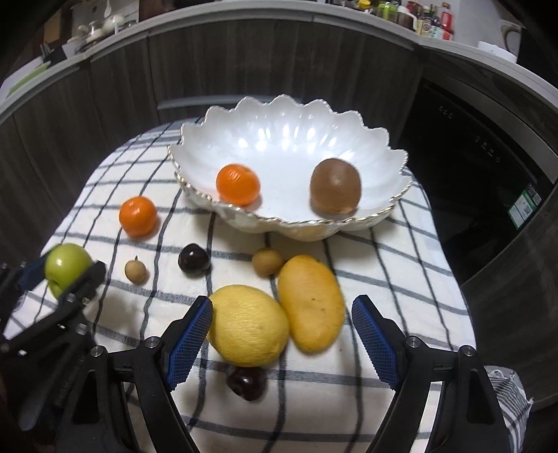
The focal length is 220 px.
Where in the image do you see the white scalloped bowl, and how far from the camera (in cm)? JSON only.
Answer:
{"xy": [279, 135], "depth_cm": 32.2}

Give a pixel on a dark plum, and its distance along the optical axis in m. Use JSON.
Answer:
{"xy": [193, 259], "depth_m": 0.177}

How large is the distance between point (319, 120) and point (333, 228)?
0.819 feet

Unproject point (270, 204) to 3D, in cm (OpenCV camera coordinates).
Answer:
(-1.3, -4.1, 24.1)

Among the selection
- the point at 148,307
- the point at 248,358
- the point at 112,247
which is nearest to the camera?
the point at 248,358

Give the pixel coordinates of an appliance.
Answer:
[481, 156]

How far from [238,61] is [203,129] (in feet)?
1.777

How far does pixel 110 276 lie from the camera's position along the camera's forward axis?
0.173 meters

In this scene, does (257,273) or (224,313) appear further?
(257,273)

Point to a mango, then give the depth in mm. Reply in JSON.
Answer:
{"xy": [311, 301], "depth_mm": 149}

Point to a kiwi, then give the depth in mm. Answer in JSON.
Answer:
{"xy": [336, 185], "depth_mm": 201}

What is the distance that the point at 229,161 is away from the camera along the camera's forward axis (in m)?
0.284

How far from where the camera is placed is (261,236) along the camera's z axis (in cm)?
22.4

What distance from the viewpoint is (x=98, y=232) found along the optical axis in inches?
8.01

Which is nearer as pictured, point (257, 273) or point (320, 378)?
point (320, 378)

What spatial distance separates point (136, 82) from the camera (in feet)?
1.779

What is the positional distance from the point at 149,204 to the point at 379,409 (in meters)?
0.298

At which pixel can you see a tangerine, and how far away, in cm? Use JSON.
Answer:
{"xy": [238, 184], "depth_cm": 20.6}

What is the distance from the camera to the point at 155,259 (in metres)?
0.194

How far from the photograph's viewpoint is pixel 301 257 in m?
0.171

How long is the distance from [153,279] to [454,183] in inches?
25.80

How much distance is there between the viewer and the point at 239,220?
16.3 centimetres

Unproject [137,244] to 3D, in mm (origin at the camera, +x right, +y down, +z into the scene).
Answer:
(-162, 4, 201)
